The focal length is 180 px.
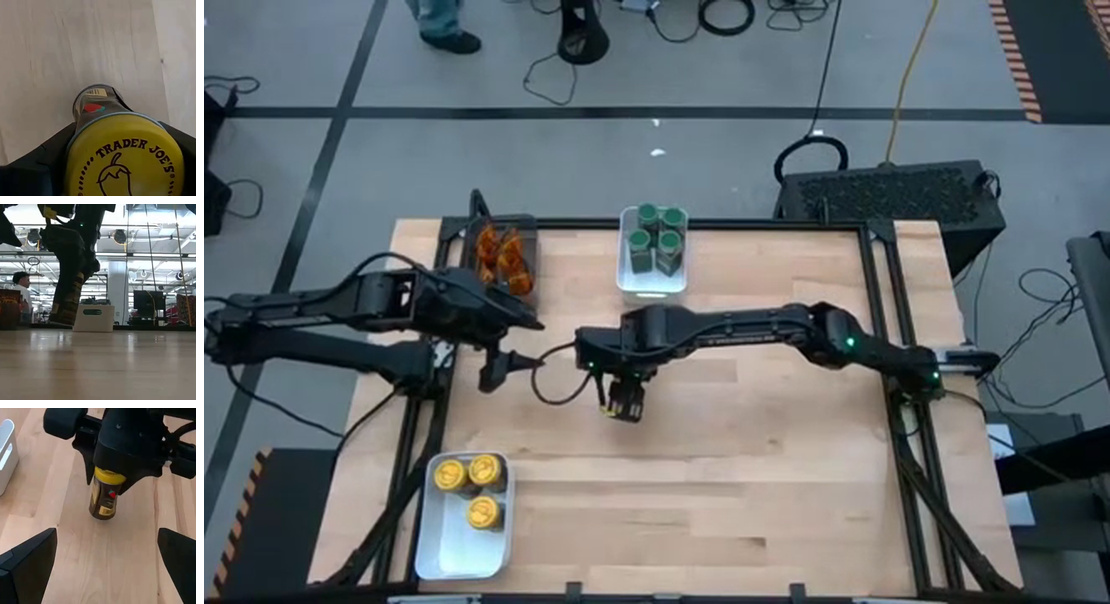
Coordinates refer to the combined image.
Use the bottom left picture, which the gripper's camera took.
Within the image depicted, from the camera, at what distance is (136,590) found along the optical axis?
0.972 ft

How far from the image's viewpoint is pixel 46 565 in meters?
0.087

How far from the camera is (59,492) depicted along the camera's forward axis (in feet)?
1.170

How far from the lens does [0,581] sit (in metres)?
0.050

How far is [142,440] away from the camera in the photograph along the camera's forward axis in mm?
147

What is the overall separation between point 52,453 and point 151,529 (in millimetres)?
271

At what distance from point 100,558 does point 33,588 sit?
9.68 inches

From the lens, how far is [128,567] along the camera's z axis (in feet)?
1.022

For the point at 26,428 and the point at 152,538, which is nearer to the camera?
the point at 152,538

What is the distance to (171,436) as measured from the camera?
188mm

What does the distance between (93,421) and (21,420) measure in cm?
31.9

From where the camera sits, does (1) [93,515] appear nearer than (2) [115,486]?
No

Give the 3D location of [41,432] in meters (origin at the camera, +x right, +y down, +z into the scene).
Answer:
(-0.139, -0.180, 0.425)

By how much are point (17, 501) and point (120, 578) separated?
23.6cm

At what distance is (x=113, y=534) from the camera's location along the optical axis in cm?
33.5

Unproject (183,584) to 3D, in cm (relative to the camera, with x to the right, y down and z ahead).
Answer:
(4.0, 3.7, 8.4)

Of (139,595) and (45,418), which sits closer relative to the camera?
(45,418)
